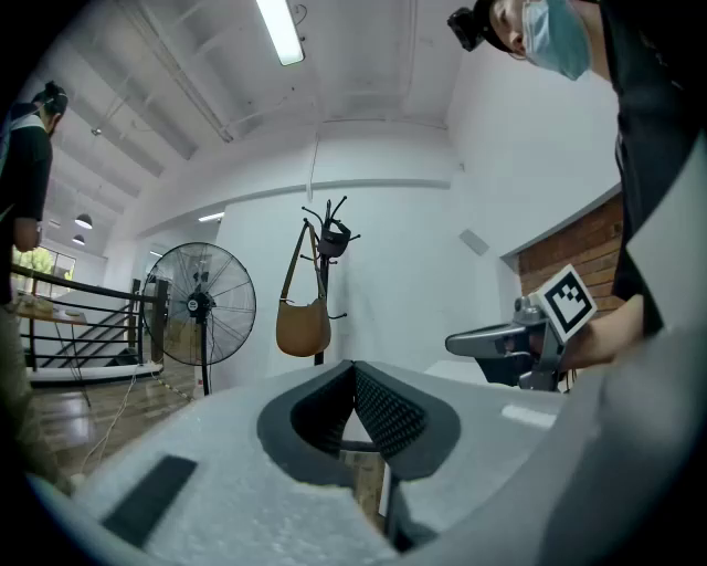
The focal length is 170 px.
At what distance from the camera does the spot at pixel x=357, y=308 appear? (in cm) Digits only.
115.9
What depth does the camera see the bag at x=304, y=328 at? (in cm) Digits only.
68.3
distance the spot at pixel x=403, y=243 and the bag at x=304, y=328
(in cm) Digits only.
94.0
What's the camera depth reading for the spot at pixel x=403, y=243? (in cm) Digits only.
122.5
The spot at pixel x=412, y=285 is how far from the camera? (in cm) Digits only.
115.3
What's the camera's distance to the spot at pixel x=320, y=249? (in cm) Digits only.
85.1
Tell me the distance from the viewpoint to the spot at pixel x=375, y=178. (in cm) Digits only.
132.3
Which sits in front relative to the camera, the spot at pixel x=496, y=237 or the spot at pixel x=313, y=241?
spot at pixel x=313, y=241
